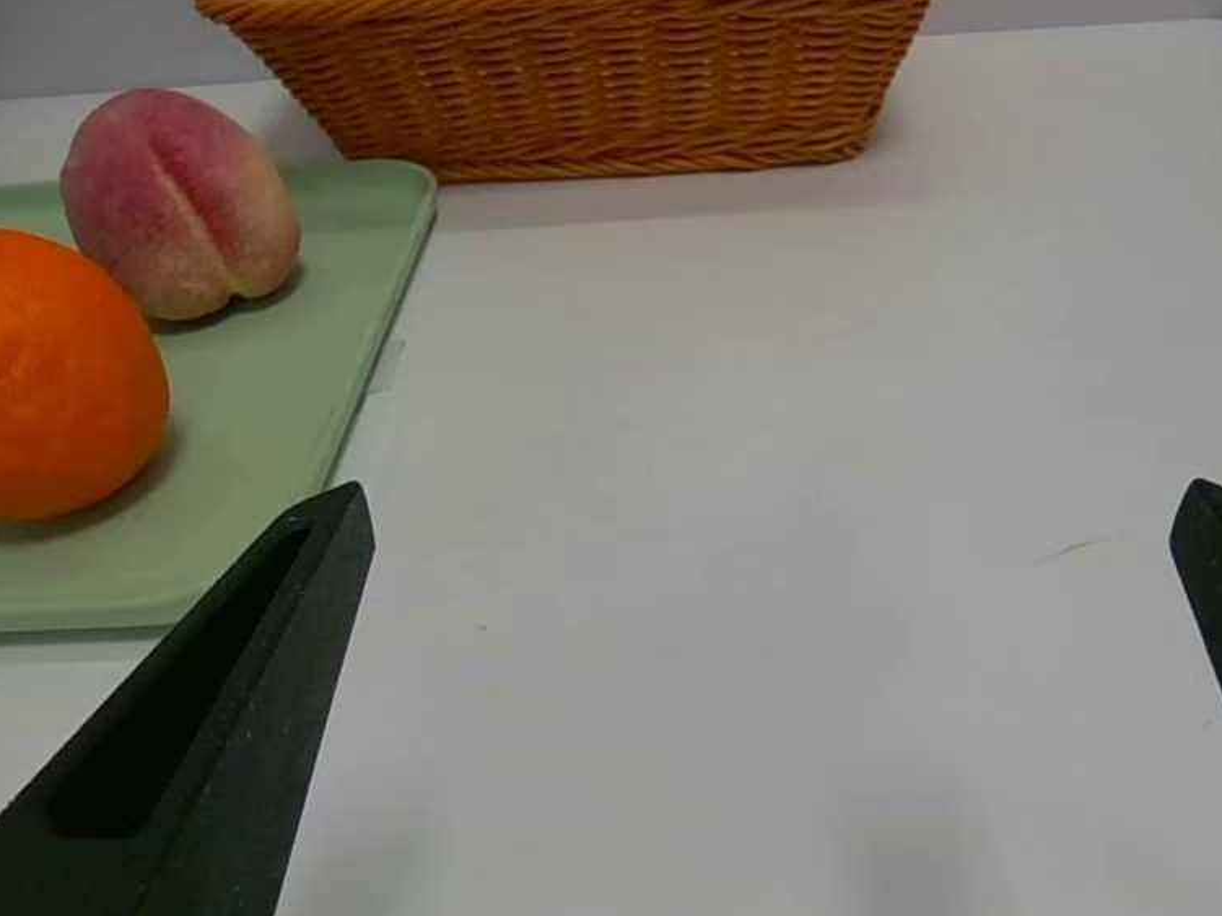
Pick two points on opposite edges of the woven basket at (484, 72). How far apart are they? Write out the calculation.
True span ≈ 23.9 cm
Opposite edges: (275, 74), (892, 74)
Apparent span = 892 - 275 = 617 px
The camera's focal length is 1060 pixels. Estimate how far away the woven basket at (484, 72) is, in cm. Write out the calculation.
Depth = focal length * true span / apparent span = 1060 * 23.9 / 617 = 41.1 cm
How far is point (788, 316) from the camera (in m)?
0.357
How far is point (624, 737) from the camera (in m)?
0.226
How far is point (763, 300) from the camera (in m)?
0.368
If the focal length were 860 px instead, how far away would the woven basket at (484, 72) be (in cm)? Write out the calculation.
Depth = focal length * true span / apparent span = 860 * 23.9 / 617 = 33.3 cm
